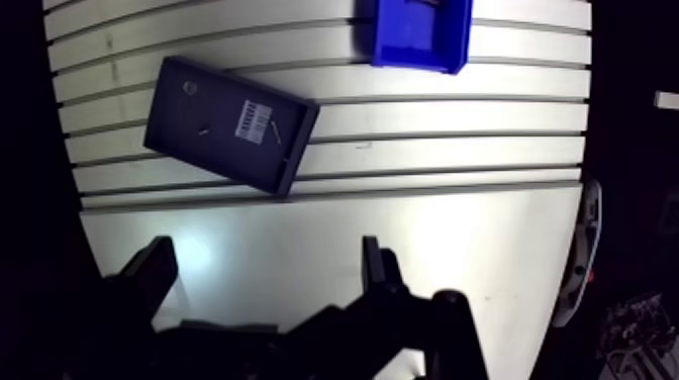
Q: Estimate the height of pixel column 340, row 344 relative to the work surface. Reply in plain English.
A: Measured up from the work surface, pixel column 340, row 344 is at 41.2 cm.
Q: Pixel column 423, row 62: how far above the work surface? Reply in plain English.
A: Pixel column 423, row 62 is 3.0 cm above the work surface.
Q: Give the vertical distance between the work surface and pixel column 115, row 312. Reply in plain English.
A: Measured up from the work surface, pixel column 115, row 312 is at 40.4 cm.
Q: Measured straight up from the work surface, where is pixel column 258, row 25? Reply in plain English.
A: Measured up from the work surface, pixel column 258, row 25 is at 0.0 cm.
